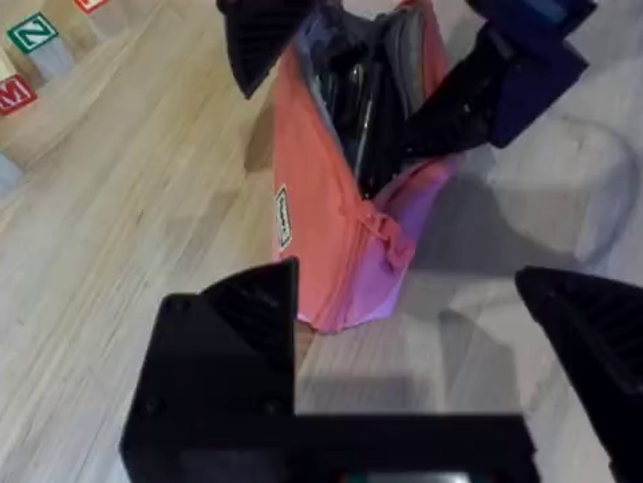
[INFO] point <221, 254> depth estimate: 33.3 cm.
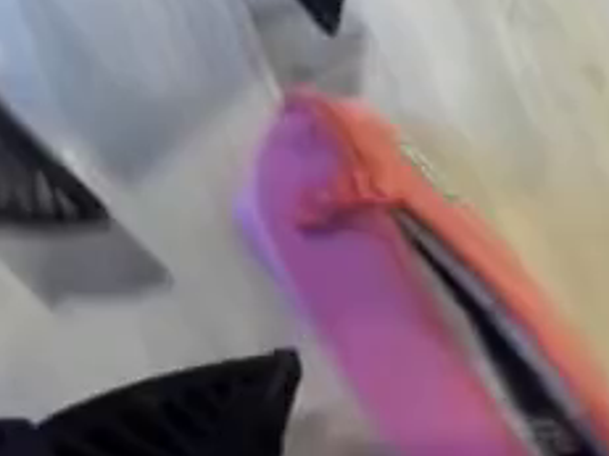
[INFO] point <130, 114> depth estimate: 45.4 cm.
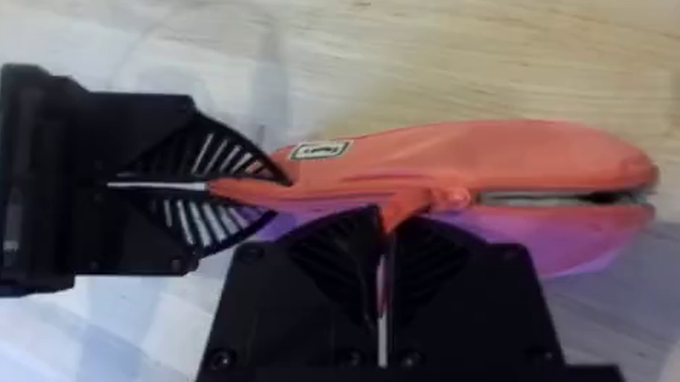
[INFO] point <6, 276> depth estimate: 22.7 cm.
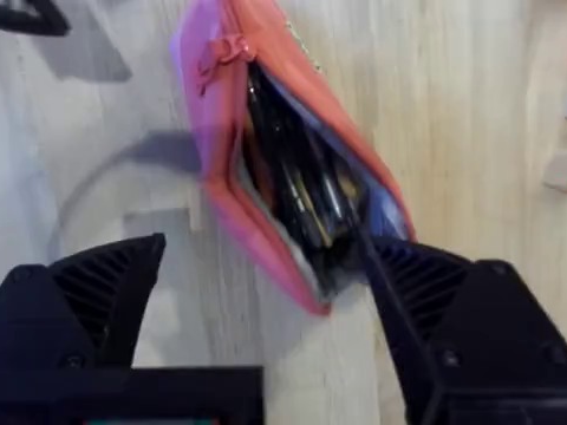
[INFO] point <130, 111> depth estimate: 30.2 cm.
